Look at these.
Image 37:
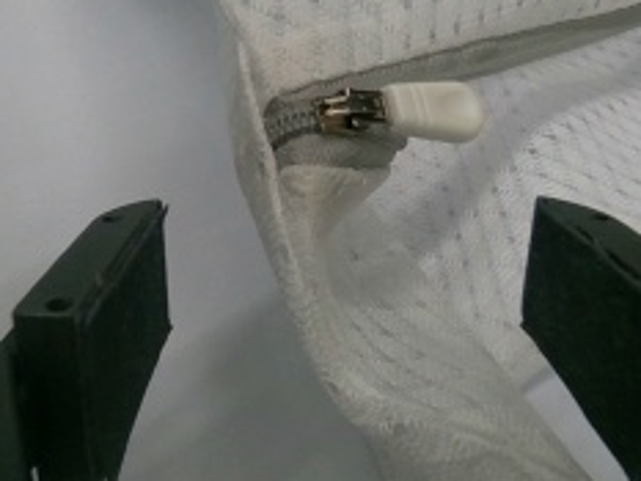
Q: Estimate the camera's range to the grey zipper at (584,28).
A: 18.3 cm
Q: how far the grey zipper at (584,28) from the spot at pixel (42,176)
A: 16.3 cm
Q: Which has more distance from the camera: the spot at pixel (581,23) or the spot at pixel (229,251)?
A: The spot at pixel (581,23)
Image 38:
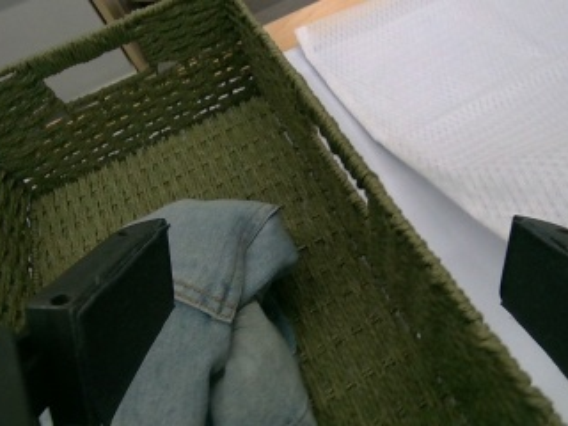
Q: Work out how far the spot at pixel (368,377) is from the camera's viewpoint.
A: 24.0 cm
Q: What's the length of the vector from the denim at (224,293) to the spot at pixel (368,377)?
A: 11.2 cm
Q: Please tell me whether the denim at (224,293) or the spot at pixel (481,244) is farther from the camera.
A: The spot at pixel (481,244)
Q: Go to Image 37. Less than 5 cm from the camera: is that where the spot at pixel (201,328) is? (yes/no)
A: No
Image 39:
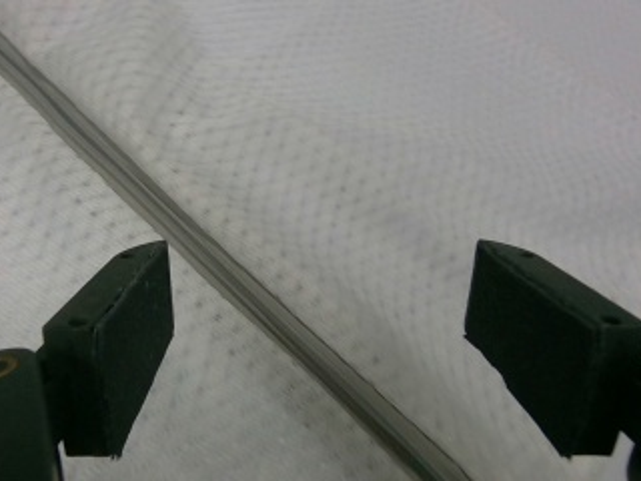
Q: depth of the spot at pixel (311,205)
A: 15.9 cm
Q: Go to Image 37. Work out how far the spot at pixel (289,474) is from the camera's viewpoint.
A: 11.6 cm
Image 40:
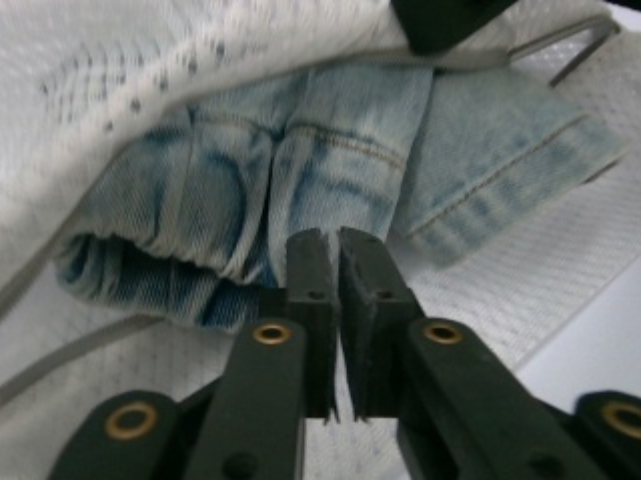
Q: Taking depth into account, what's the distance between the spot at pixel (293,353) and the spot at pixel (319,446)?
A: 8.5 cm
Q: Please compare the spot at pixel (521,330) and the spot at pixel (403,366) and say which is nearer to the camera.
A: The spot at pixel (403,366)
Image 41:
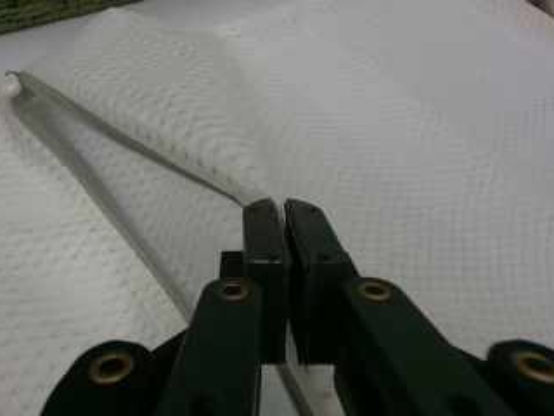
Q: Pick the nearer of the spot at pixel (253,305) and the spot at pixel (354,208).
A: The spot at pixel (253,305)
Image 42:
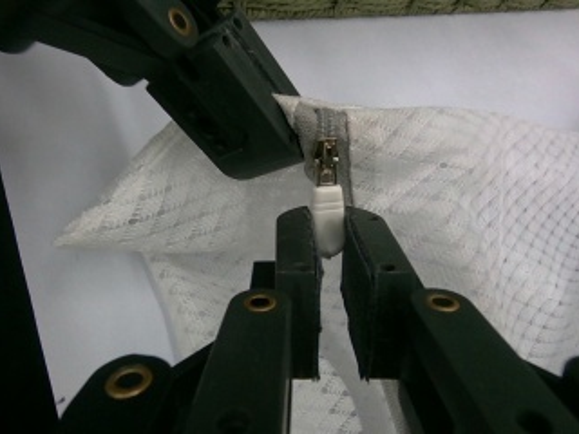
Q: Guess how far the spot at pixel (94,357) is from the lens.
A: 11.9 cm
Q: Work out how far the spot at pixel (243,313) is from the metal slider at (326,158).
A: 4.4 cm
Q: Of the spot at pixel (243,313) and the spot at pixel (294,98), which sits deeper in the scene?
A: The spot at pixel (294,98)
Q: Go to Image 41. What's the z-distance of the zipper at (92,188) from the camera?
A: 17.5 cm
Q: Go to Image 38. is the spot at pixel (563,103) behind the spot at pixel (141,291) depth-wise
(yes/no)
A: Yes
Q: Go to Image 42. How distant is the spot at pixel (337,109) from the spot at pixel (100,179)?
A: 9.7 cm
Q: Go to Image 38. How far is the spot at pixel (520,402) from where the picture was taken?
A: 13.1 cm
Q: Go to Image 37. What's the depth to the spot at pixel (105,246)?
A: 7.8 cm
